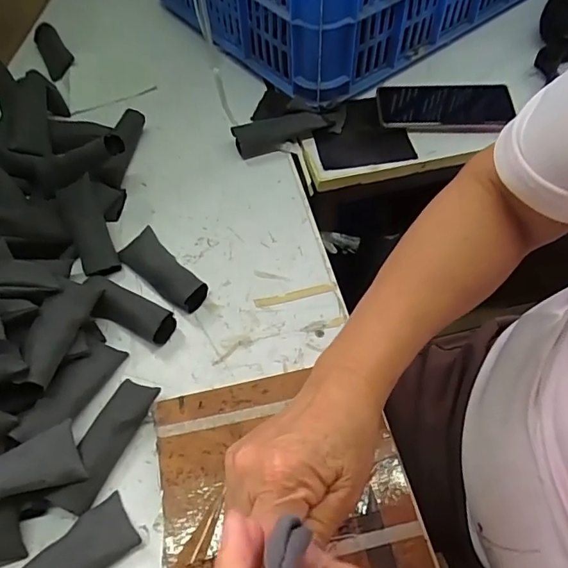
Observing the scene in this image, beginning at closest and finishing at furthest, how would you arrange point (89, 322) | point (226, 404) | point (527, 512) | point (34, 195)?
point (527, 512)
point (226, 404)
point (89, 322)
point (34, 195)

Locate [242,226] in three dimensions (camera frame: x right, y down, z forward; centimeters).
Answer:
(-4.3, -6.0, 50.4)

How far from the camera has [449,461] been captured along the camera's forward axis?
416 mm

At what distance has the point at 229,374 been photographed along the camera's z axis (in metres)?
0.418

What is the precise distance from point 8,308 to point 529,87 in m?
0.637

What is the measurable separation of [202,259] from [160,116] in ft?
0.755

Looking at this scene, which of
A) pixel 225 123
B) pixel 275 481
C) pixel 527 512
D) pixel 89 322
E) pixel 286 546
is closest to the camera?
pixel 286 546

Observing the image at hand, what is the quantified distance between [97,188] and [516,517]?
46.9 centimetres

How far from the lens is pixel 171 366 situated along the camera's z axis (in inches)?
16.68

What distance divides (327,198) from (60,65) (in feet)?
1.364

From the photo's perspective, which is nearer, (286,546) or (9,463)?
(286,546)

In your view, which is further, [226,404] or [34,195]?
[34,195]

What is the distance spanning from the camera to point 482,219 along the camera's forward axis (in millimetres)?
323

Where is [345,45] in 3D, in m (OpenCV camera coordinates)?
(0.069, -0.265, 0.534)

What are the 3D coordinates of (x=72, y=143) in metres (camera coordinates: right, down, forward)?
(-0.246, -0.162, 0.559)

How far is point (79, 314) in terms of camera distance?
41.0 cm

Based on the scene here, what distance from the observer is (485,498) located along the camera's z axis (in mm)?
349

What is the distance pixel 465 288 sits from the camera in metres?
0.326

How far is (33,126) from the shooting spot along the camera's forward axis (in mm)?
570

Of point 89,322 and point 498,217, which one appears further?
point 89,322

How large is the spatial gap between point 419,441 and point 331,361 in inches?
6.95

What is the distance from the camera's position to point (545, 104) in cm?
29.1

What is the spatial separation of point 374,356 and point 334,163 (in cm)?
31.3
